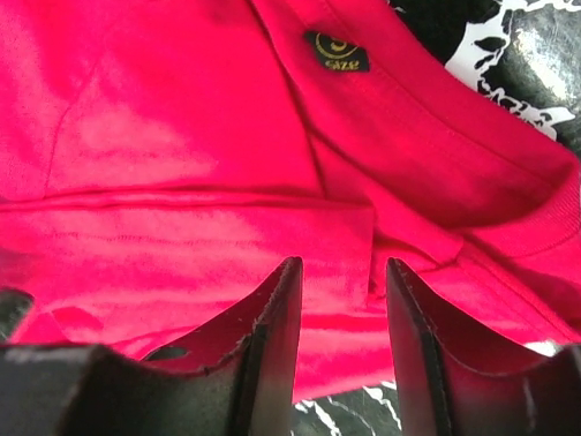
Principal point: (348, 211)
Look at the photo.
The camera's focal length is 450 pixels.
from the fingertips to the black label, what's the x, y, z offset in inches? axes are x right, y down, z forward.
(0.0, -2.5, -0.7)
